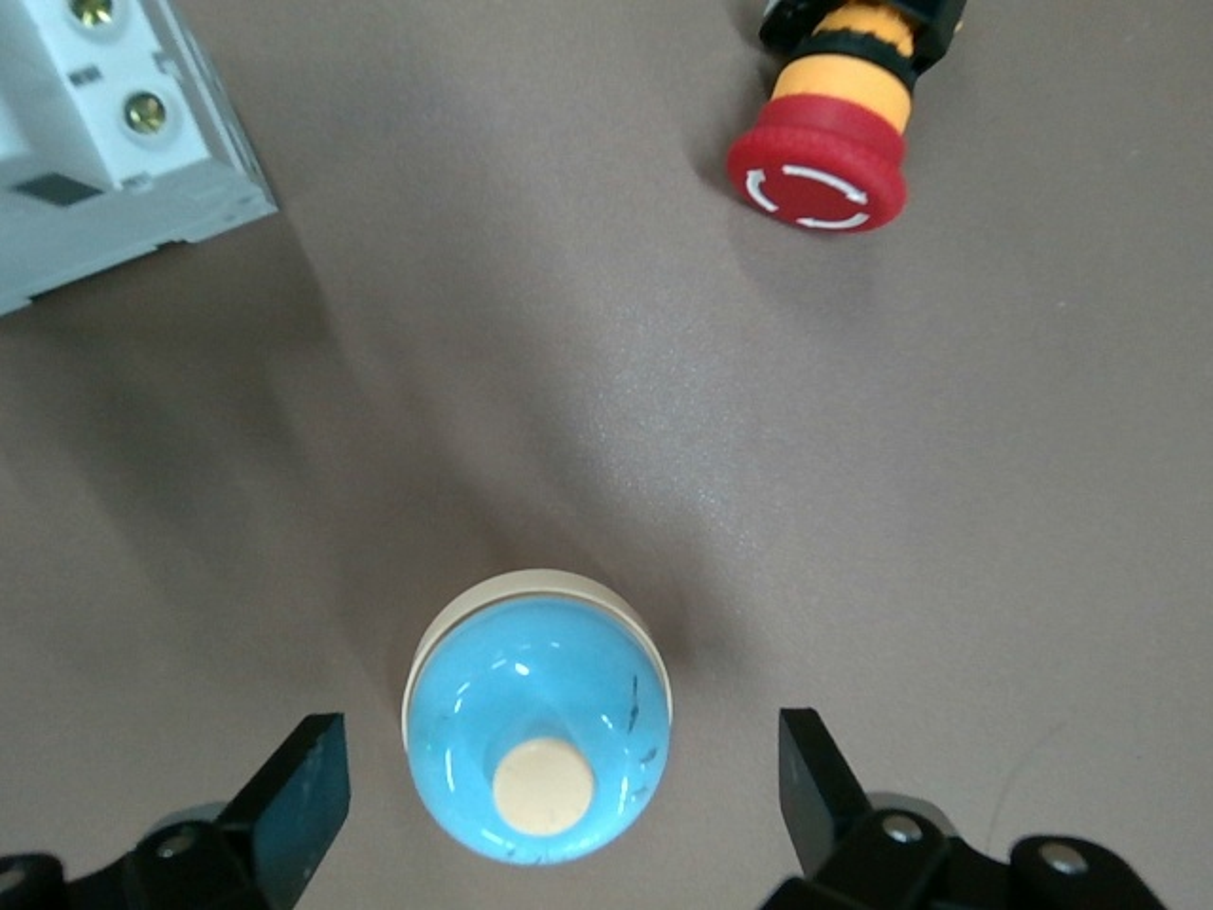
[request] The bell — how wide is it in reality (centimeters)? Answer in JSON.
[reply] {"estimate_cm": 5.8}
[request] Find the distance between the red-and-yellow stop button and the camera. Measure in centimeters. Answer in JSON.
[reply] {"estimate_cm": 14.2}
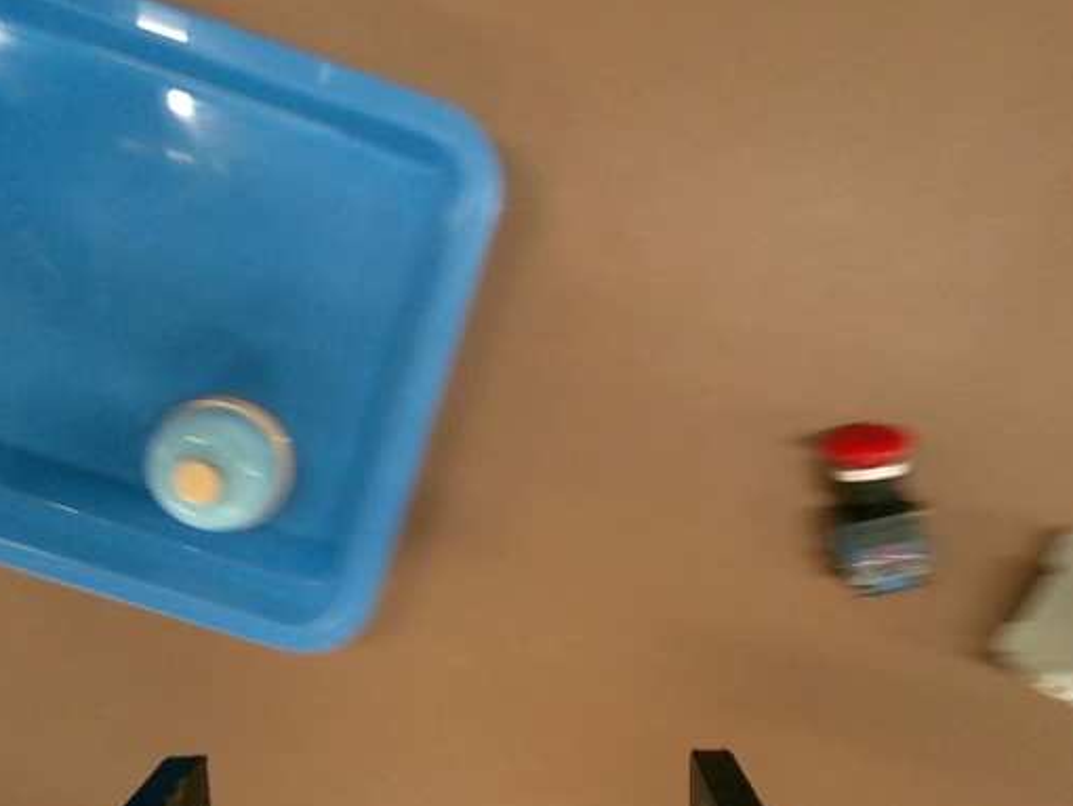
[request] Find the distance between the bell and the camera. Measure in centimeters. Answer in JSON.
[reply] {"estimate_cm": 36.4}
